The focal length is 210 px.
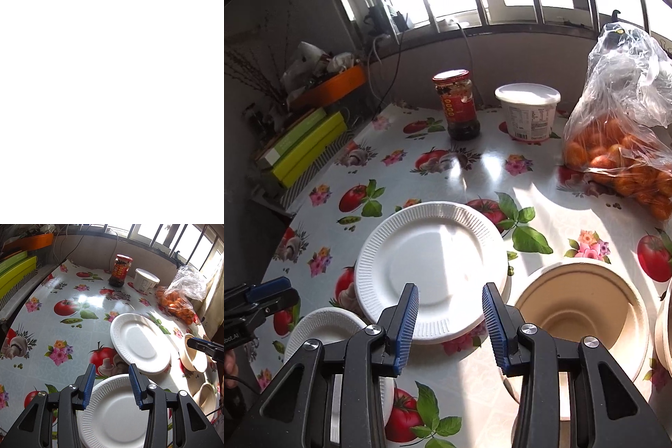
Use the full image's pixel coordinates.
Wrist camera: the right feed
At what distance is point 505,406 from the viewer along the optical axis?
13.4 cm

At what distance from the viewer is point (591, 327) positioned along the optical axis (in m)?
0.146

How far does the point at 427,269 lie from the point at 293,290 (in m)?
0.152

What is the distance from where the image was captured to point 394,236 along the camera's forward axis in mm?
271

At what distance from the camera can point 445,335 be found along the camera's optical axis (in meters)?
0.179

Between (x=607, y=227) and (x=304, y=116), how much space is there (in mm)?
771

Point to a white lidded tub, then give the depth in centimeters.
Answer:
[527, 114], 30.1 centimeters

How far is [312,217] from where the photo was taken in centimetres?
38.0

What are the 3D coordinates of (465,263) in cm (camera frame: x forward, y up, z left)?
(23.6, -4.5, -1.9)

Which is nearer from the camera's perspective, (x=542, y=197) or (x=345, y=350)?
(x=345, y=350)

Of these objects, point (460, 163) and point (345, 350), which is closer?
point (345, 350)

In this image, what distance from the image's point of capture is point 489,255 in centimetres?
22.8

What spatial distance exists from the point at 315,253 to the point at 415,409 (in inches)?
11.47

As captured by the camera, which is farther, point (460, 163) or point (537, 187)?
point (460, 163)

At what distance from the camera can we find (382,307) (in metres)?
0.211

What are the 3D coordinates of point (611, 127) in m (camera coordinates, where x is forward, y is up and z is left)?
(0.216, 0.145, -0.237)

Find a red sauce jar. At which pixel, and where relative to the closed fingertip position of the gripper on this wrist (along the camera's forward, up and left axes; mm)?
(457,103), offset (209, 258, -16)

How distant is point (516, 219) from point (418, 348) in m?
0.189

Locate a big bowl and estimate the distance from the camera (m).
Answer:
(579, 310), 0.153 m

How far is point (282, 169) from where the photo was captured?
0.420 metres
